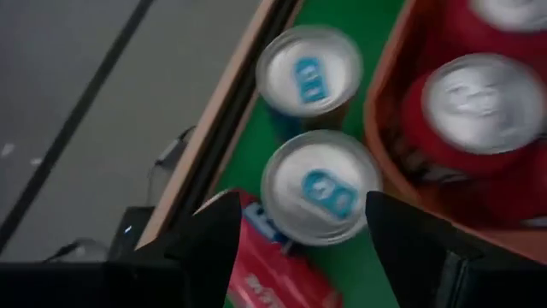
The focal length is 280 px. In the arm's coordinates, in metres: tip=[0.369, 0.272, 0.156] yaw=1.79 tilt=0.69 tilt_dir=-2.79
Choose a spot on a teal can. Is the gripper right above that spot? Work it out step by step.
Teal can: pixel (320, 186)
Where the gripper would land: (302, 209)
Offset right in the picture ~ 0.008 m
Offset up in the picture ~ 0.009 m
Picture right, in the arm's axes = (cos(yaw), sin(yaw)) = (cos(1.79), sin(1.79)) = (-0.217, 0.976)
Picture up, in the arm's axes = (-sin(yaw), cos(yaw)) = (-0.976, -0.217)
Move = offset right * picture right + offset up * picture up = 0.008 * (-0.217, 0.976) + 0.009 * (-0.976, -0.217) = (-0.011, 0.006) m
New position = tip + move = (0.369, 0.272) + (-0.011, 0.006) = (0.358, 0.278) m
Length of the move = sqrt((-0.011)**2 + 0.006**2) = 0.013 m
Lined up (within 0.02 m)? 0.013 < 0.02, so yes
